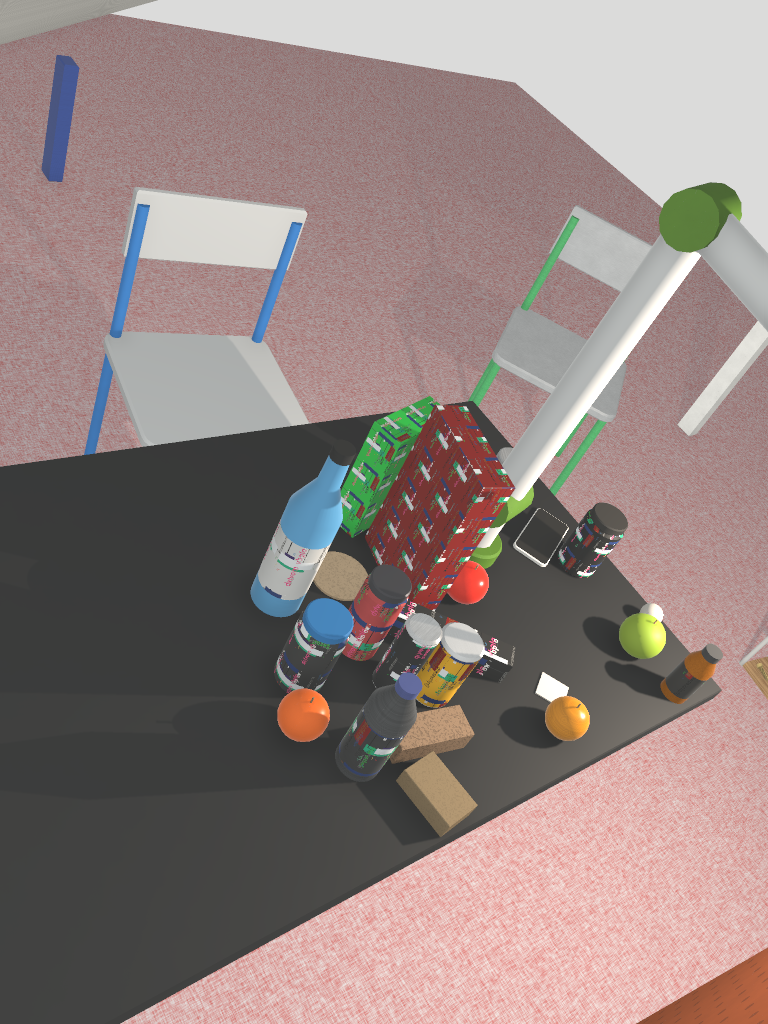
closer one? the jar seen at 592,540 / the box seen at 436,793 the box
Check whether the distance from the camera to the bottle seen at 303,537 is below 1.9 m. yes
How far is the box seen at 436,793 away from the bottle seen at 303,537? around 0.37 m
which one is more distant the tile seen at 550,688 or the spot at pixel 517,927 the spot at pixel 517,927
